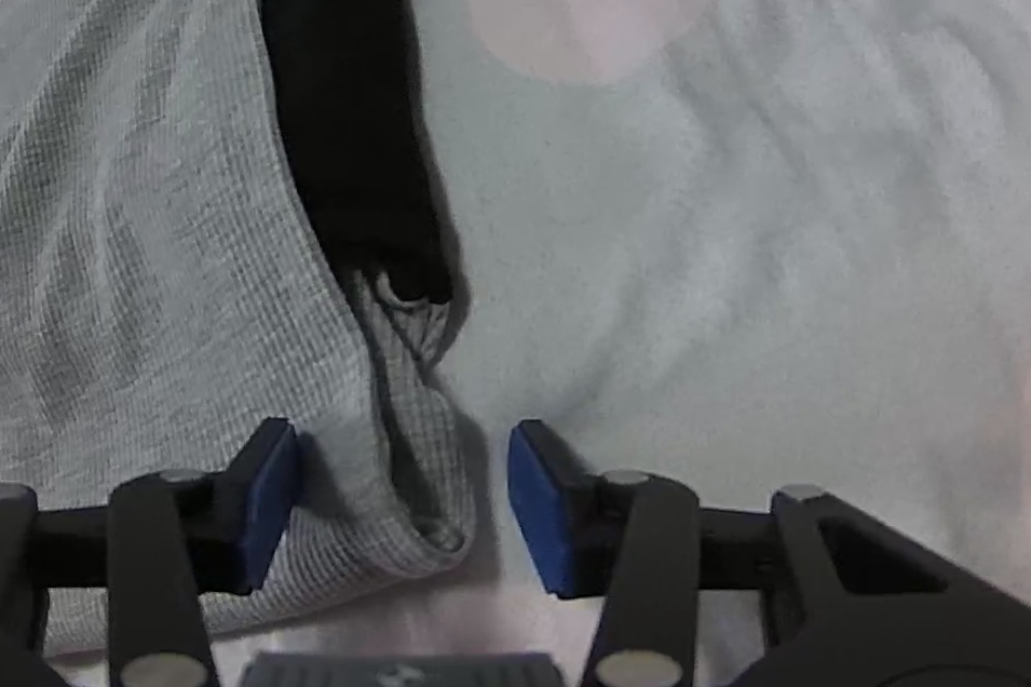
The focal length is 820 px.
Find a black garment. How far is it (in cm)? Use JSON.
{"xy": [360, 62], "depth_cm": 19.1}
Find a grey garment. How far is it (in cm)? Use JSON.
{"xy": [29, 214], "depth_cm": 21.0}
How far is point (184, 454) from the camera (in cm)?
15.4
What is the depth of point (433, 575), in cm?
13.9
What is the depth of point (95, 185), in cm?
20.6
